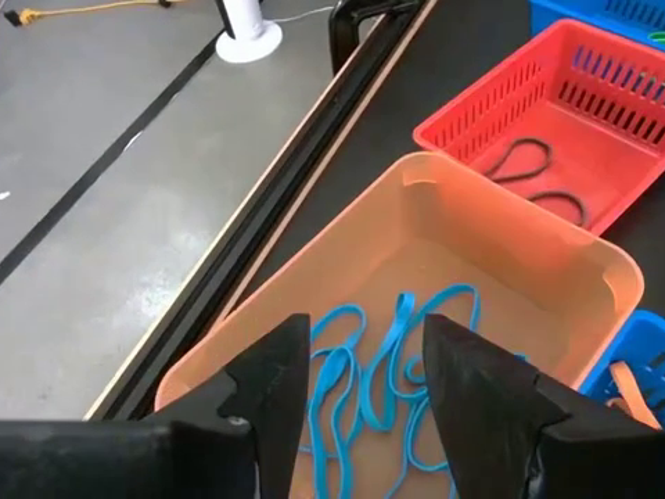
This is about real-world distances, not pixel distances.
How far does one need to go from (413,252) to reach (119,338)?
3.782 ft

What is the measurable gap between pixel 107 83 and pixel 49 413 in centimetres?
136.9

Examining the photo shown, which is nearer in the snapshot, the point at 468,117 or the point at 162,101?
the point at 468,117

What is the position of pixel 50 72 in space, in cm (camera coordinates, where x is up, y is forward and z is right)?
(78.8, 198.3, -125.9)

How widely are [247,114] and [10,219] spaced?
89.7cm

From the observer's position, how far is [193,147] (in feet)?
5.227

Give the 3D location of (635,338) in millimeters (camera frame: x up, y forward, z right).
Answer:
(-39, 192, 131)

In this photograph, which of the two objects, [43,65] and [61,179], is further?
[43,65]

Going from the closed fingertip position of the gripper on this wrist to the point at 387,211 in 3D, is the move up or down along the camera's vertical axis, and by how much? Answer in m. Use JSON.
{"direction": "up", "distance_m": 0.042}

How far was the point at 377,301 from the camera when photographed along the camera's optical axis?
0.266 meters

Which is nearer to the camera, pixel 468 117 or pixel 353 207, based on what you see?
pixel 353 207

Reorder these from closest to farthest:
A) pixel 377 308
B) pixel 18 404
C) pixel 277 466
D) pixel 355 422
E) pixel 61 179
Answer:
pixel 277 466 → pixel 355 422 → pixel 377 308 → pixel 18 404 → pixel 61 179

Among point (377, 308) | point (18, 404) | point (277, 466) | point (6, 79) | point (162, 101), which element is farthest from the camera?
point (6, 79)

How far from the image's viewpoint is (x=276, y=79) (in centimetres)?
173.9

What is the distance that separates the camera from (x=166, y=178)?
1.528m

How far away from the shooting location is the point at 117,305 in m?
1.273

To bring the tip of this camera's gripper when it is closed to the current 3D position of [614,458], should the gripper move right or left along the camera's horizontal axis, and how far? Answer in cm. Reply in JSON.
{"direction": "right", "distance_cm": 2.0}

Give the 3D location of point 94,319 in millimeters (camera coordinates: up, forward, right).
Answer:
(-199, 1259, -674)

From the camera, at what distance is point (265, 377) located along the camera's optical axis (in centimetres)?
7.0

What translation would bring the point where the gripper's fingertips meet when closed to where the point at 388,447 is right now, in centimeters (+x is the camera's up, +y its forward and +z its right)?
(-7.8, 11.1, 1.8)

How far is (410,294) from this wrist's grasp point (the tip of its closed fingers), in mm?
144

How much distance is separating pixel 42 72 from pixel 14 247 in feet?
3.233

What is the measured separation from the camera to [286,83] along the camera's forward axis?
1721 mm

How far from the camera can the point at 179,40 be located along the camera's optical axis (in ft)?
6.519

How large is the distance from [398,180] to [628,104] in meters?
0.179

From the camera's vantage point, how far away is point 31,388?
1.168 m

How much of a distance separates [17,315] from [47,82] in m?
1.169
